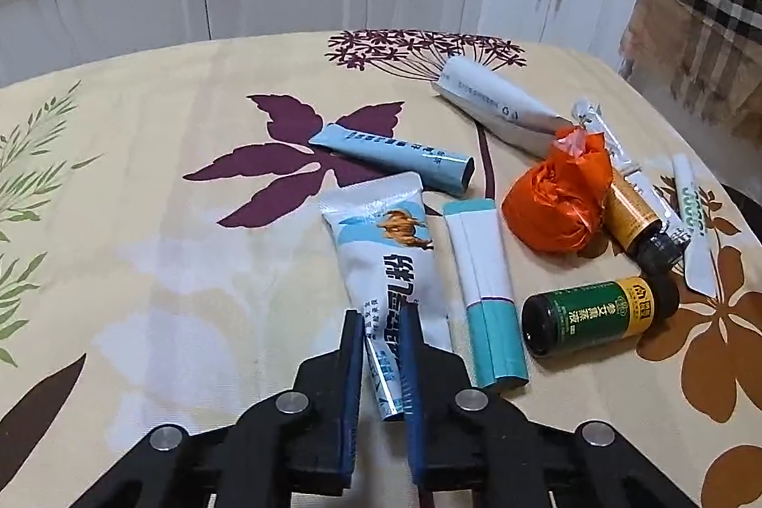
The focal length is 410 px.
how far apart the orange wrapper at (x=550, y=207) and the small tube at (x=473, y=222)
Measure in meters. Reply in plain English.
The Euclidean distance from the orange wrapper at (x=550, y=207) to the small tube at (x=473, y=222) measures 0.034 m.
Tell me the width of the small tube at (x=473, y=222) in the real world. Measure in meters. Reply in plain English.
A gripper closing on the small tube at (x=473, y=222) needs an opening of about 0.019 m.
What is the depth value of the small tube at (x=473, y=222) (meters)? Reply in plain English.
The small tube at (x=473, y=222) sits 0.173 m from the camera.
